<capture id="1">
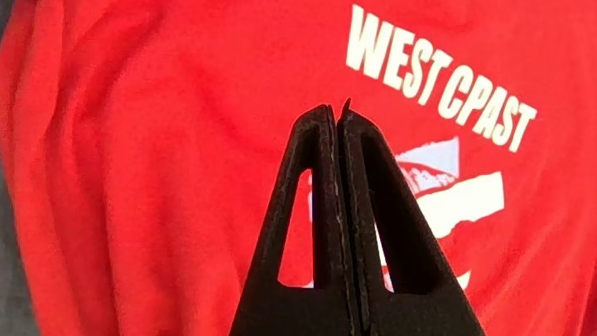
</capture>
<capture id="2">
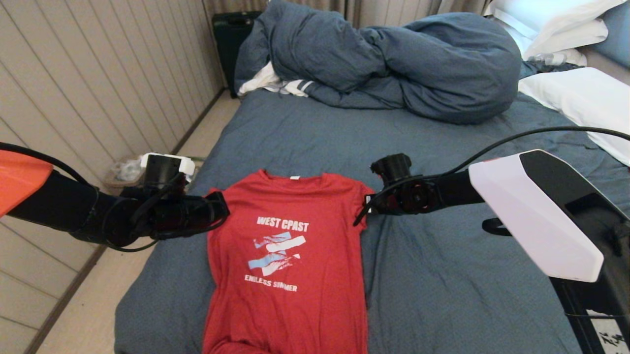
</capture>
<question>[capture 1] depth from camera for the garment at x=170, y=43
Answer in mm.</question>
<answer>179 millimetres.</answer>
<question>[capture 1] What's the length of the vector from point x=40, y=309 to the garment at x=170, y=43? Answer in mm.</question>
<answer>98 millimetres.</answer>
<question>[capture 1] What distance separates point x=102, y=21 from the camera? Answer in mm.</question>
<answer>173 millimetres.</answer>
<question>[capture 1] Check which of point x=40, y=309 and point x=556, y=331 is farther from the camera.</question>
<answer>Point x=556, y=331.</answer>
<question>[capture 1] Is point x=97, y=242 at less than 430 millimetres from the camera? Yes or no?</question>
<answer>Yes.</answer>
